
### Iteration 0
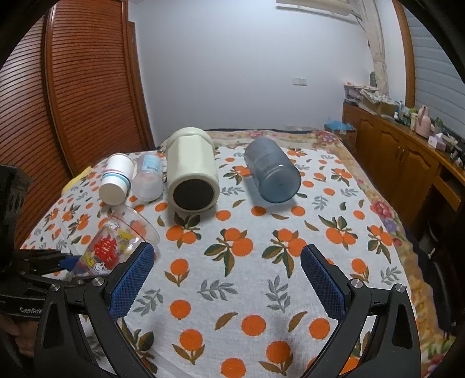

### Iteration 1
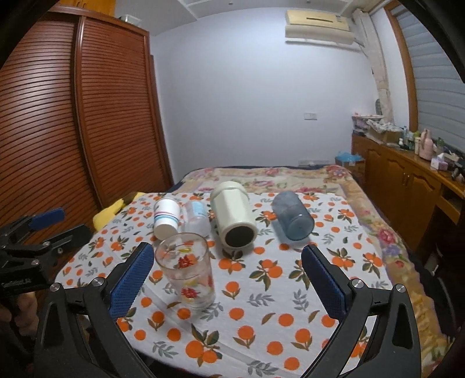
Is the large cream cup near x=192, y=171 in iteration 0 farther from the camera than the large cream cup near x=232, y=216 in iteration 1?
nope
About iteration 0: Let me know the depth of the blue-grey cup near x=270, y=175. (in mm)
225 millimetres
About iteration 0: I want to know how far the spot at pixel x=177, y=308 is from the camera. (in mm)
140 millimetres
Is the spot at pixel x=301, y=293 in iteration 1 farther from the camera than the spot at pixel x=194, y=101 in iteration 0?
nope
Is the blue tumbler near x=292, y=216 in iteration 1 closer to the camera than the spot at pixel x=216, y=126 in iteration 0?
yep
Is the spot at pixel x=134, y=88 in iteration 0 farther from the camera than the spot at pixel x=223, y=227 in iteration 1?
yep
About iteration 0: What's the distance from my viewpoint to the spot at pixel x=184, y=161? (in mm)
225 millimetres
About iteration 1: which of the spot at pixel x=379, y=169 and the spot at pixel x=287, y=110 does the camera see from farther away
the spot at pixel x=287, y=110
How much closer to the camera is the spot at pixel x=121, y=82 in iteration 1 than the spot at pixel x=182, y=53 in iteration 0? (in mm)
759 millimetres
